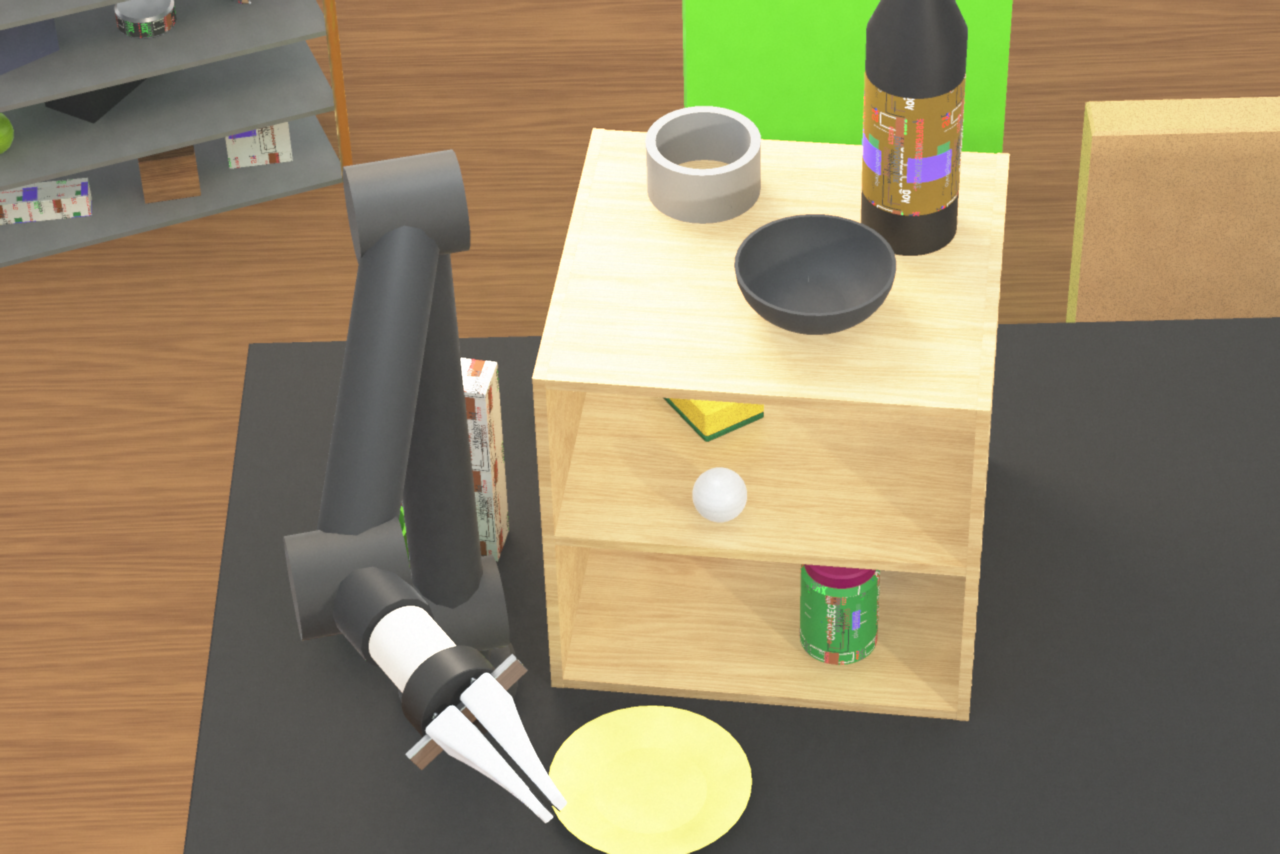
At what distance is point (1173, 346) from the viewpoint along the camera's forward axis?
9.258 feet

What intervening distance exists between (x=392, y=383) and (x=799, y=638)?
1.694 ft

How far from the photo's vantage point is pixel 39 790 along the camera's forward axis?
3.70 metres

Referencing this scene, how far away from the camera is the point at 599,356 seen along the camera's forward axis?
91.22 inches

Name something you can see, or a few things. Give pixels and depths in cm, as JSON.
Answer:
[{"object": "plate", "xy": [651, 781], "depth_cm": 243.8}]

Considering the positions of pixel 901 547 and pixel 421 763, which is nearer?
pixel 421 763

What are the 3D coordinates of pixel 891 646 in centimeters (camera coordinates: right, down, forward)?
(20.7, 18.1, 253.4)

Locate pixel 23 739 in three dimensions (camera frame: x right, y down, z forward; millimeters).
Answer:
(-753, 382, 3763)

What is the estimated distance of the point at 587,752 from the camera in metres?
2.45

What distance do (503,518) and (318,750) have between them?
279 mm

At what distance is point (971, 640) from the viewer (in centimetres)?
242.2

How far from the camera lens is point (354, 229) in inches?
88.09

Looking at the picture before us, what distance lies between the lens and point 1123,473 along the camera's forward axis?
269.6 cm

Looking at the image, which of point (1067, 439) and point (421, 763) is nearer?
point (421, 763)

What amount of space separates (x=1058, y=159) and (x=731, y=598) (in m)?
2.15

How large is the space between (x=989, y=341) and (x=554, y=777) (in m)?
0.49

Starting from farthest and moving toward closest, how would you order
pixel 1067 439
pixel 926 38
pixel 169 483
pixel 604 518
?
pixel 169 483
pixel 1067 439
pixel 604 518
pixel 926 38

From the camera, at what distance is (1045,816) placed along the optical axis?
2.41 metres
